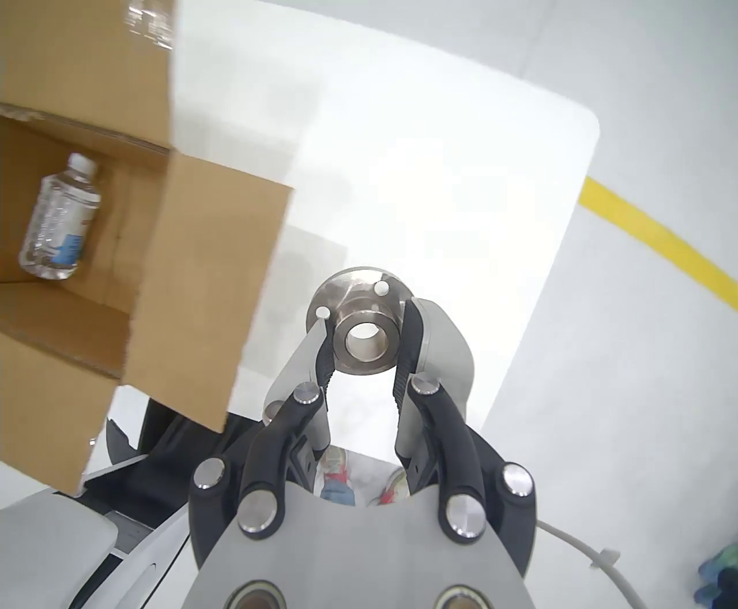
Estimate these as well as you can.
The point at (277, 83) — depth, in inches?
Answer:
Roughly 14.8in.
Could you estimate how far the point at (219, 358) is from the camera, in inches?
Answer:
Roughly 10.2in.
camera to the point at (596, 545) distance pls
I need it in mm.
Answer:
Roughly 1175mm.
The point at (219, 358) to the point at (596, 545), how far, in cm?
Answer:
Roughly 177.4cm.
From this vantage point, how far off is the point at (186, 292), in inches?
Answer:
Roughly 10.1in.
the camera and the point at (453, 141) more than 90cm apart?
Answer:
No.
